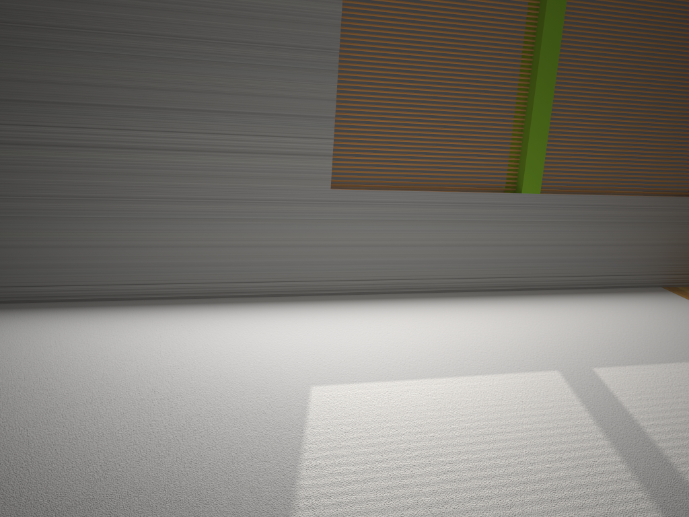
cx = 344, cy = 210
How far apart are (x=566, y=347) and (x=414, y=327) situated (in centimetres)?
80

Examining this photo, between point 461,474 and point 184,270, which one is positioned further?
point 184,270

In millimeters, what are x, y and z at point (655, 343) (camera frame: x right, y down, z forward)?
(1708, 730, 3272)

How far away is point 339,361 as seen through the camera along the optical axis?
9.22ft

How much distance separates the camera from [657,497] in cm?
199

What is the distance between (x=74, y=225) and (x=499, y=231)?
8.37 feet

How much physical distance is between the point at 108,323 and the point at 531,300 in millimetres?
2532

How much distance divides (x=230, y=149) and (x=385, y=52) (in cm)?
107

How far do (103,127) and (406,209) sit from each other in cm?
179

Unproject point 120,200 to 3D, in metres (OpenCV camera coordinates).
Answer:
(-1.22, -0.05, 3.24)

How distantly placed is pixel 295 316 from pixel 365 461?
4.32 ft

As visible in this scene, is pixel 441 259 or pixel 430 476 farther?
pixel 441 259

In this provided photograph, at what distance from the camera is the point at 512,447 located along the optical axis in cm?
222

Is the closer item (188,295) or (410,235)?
(188,295)

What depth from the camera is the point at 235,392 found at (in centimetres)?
247

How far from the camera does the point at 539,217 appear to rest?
3.91 m

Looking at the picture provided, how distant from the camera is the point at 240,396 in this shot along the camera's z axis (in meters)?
2.44

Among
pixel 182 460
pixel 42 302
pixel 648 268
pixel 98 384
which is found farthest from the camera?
pixel 648 268

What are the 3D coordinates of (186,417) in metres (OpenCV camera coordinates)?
(-0.60, 0.79, 2.26)

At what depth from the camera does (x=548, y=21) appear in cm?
363

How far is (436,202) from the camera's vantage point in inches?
146

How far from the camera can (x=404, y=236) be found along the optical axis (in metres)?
3.70

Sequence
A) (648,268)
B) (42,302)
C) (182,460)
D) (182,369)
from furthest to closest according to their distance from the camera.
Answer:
1. (648,268)
2. (42,302)
3. (182,369)
4. (182,460)
